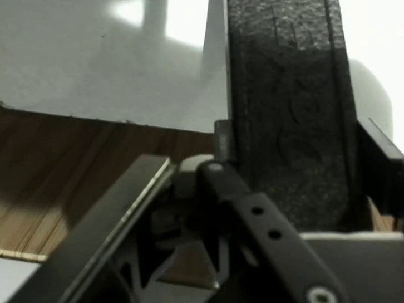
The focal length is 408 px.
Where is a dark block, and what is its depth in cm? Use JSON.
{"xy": [284, 24], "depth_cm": 16.9}
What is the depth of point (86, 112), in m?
0.26
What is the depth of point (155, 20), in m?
0.24
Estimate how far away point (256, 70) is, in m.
0.16
